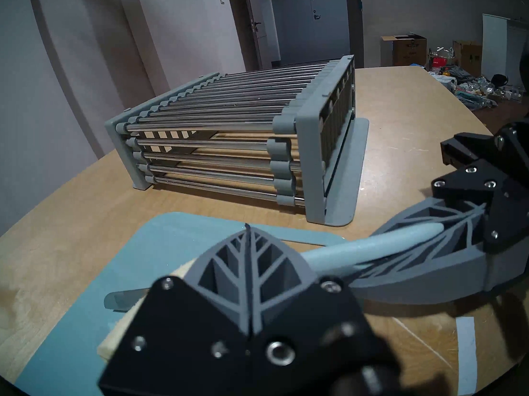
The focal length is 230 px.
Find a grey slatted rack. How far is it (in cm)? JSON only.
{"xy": [304, 146], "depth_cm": 14.5}
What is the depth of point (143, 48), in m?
1.67
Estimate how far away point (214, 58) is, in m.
2.34
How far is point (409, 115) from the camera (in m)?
0.31
